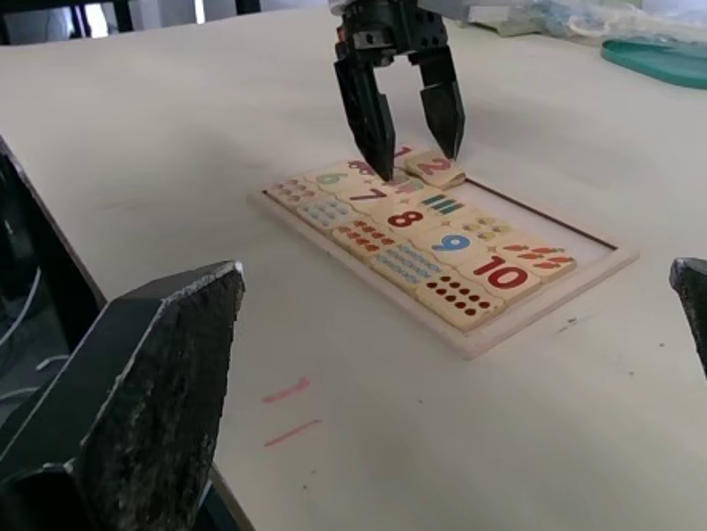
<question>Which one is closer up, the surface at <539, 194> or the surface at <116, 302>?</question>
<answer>The surface at <116, 302>.</answer>
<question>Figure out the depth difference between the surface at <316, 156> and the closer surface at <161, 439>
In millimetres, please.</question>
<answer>372 mm.</answer>
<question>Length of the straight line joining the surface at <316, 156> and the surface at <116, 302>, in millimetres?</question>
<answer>374 mm.</answer>
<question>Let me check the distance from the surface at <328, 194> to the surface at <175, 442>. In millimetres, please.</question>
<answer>314 mm.</answer>
